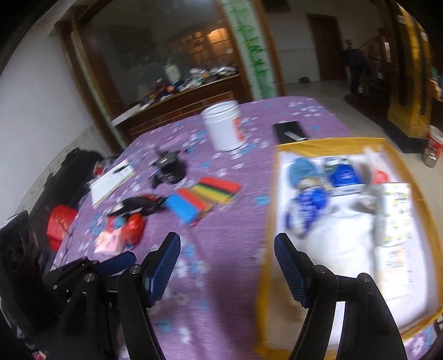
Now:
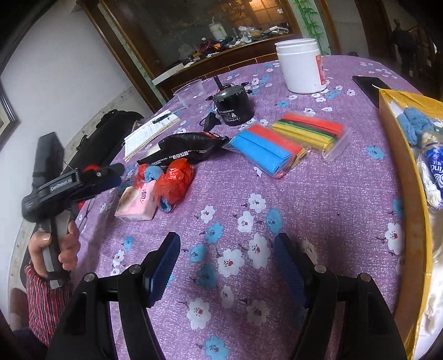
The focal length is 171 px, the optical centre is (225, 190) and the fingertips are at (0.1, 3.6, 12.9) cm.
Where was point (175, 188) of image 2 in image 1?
[134, 234]
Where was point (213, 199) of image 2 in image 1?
[157, 240]
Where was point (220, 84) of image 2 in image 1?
[161, 154]
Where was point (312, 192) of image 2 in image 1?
[211, 233]
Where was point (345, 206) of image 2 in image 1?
[230, 241]
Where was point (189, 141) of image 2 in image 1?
[140, 203]
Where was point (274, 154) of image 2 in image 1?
[189, 211]
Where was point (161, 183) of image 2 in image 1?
[125, 231]
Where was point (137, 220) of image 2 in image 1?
[111, 255]
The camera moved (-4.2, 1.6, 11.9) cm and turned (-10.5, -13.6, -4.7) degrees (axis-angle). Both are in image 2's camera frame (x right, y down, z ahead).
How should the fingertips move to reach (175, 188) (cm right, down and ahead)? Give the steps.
In image 1: (134, 234)
Lens distortion: too large to triangulate
Depth by eye ≈ 18.7 cm
Right of the camera ≈ -5.7 cm
Down from the camera ≈ -0.3 cm
From the fingertips = (right, down, depth) - fingertips = (-5.7, -0.3, 18.7) - (0.1, 3.6, 12.9) = (-5.8, -3.9, 5.8) cm
Is that point where the fingertips would close? no
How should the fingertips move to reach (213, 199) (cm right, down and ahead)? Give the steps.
In image 1: (157, 240)
Lens distortion: too large to triangulate
Depth by eye ≈ 18.4 cm
Right of the camera = (x - centre x) · depth / focal length = (213 - 225) · 18.4 / 171 = -1.3 cm
Down from the camera = (y - centre y) · depth / focal length = (199 - 190) · 18.4 / 171 = 1.0 cm
From the fingertips = (right, down, depth) - fingertips = (-1.3, 1.0, 18.4) - (0.1, 3.6, 12.9) = (-1.4, -2.6, 5.5) cm
Is that point where the fingertips would close? no
